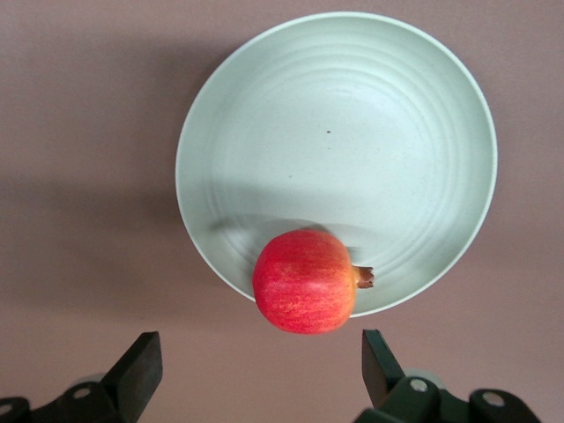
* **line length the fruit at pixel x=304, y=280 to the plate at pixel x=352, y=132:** 4.3 inches
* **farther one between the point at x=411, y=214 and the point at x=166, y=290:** The point at x=166, y=290
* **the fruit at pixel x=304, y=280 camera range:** 8.9 inches
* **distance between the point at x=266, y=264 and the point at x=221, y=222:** 2.2 inches
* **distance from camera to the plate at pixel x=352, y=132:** 9.6 inches
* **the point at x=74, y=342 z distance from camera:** 13.0 inches
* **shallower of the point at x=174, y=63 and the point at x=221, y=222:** The point at x=174, y=63
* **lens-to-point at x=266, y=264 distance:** 9.2 inches
